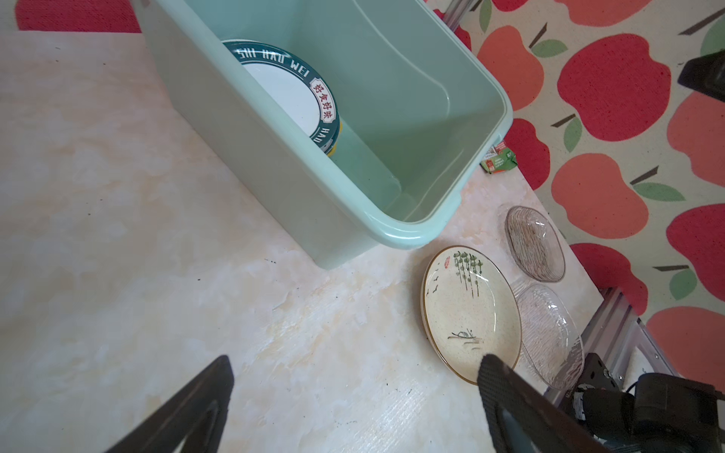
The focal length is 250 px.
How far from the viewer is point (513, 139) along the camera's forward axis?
65.4 cm

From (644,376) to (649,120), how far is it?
1.362 ft

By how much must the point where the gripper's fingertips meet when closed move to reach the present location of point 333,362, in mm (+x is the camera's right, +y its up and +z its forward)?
(-27, -104, 203)

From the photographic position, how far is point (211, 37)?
16.1 cm

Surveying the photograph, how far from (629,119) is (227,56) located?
68.7 cm

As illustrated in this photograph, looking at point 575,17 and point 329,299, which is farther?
point 575,17

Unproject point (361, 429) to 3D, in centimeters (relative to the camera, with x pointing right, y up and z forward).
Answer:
(0.5, -21.8, 28.3)

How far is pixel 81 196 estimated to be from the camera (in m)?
0.264

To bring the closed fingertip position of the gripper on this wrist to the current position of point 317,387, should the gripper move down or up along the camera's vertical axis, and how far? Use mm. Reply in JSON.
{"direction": "down", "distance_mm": 122}

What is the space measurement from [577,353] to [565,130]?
0.430m

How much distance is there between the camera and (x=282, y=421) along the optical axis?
259 mm

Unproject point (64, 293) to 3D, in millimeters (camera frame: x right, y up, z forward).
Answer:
(-270, -62, 232)

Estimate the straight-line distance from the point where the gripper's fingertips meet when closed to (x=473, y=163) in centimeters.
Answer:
18.6

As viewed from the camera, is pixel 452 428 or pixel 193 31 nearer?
pixel 193 31

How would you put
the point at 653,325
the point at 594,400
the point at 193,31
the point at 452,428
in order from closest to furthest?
1. the point at 193,31
2. the point at 452,428
3. the point at 594,400
4. the point at 653,325

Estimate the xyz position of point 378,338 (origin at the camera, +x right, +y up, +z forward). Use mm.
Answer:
(28, -141, 328)

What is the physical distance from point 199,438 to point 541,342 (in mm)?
524

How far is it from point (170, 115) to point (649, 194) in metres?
0.833

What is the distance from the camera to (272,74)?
36.5 cm

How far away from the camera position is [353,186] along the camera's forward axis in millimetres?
160

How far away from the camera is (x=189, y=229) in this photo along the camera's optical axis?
0.291m

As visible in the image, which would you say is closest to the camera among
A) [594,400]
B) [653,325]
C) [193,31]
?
[193,31]

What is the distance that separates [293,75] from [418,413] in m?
0.464

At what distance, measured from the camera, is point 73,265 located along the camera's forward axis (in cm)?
24.2

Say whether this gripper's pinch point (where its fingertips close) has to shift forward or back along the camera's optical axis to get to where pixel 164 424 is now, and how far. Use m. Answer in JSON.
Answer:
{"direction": "back", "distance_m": 0.031}

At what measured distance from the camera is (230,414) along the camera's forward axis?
0.246 meters

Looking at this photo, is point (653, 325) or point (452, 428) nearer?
point (452, 428)
